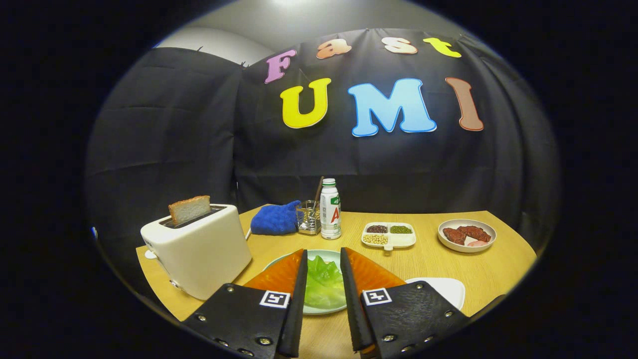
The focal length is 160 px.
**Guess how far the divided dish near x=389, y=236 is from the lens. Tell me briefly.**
The depth of the divided dish near x=389, y=236 is 0.436 meters.

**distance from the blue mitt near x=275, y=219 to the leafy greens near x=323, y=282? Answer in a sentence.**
As the crow flies, the blue mitt near x=275, y=219 to the leafy greens near x=323, y=282 is 0.332 meters.

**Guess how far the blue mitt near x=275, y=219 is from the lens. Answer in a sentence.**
The range from the camera to the blue mitt near x=275, y=219 is 0.523 meters.

